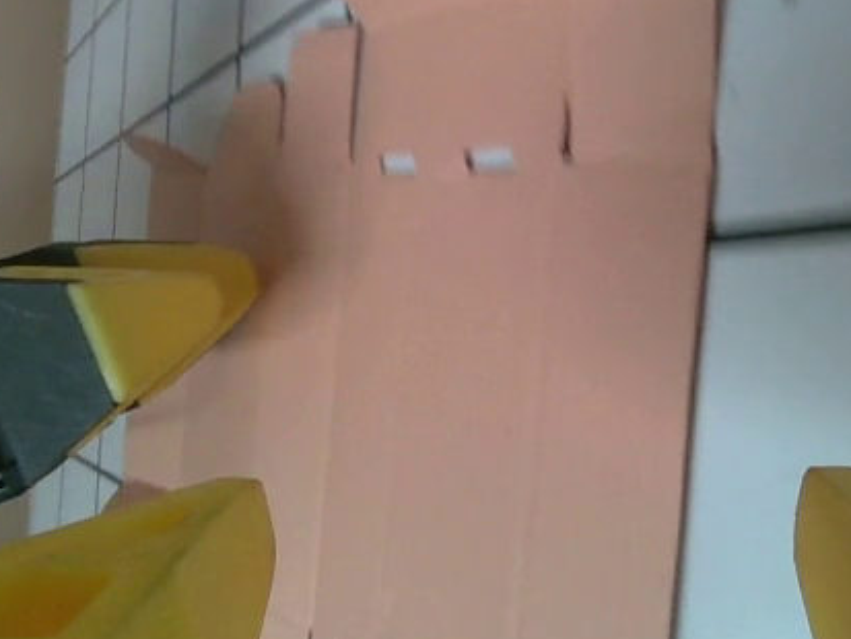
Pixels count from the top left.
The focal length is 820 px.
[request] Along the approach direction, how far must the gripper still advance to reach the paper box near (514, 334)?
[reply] about 0.090 m
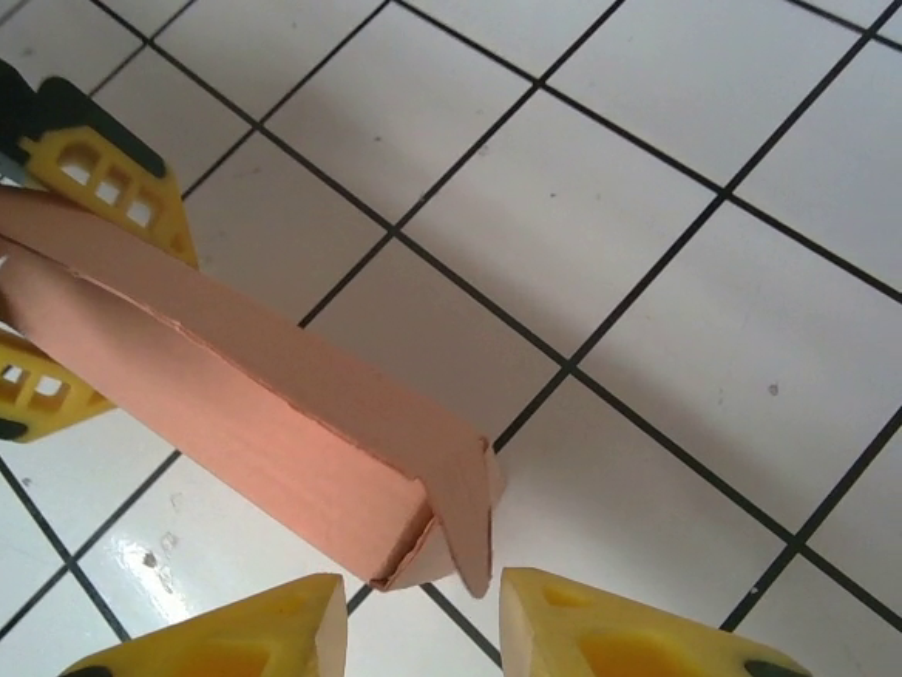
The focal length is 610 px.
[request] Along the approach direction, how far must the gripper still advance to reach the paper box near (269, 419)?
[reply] about 0.051 m
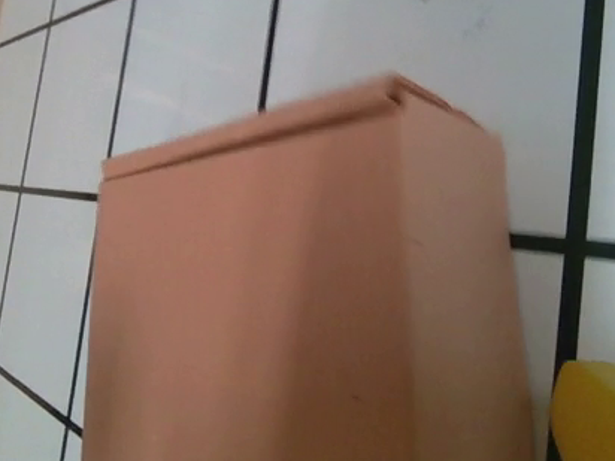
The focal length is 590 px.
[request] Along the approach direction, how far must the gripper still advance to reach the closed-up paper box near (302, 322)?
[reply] about 0.021 m
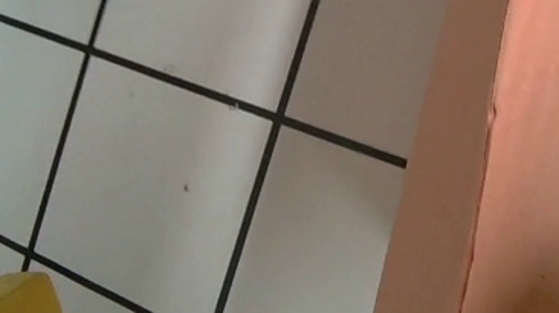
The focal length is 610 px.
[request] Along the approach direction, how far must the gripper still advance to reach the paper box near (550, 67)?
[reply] about 0.038 m
